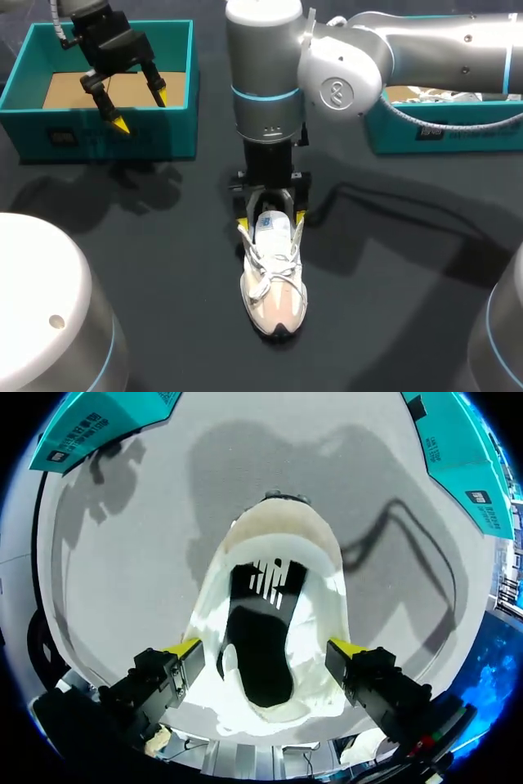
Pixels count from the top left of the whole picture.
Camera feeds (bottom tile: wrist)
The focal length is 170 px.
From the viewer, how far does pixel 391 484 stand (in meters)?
0.15

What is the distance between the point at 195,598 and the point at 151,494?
140 millimetres

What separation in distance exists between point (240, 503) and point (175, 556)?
92mm

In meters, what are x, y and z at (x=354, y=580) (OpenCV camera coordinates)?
(0.103, 0.001, 0.182)

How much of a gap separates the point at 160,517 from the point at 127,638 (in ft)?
0.65

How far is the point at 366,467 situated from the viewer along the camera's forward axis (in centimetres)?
15.0

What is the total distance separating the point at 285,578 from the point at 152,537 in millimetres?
160

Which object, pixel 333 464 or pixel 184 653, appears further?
pixel 333 464

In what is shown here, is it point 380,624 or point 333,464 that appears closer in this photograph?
point 333,464

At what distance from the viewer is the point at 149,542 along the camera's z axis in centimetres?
17.1

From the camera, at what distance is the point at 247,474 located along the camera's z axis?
0.512ft

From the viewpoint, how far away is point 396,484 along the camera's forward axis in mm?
153

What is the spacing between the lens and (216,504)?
16.3 centimetres

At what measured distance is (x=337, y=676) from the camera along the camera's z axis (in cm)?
8.4

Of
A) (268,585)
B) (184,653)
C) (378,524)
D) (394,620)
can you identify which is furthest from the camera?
(394,620)

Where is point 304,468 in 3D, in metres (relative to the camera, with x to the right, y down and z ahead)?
(0.041, -0.119, 0.154)

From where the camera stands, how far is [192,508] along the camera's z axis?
6.44 inches

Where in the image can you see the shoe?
(273, 636)
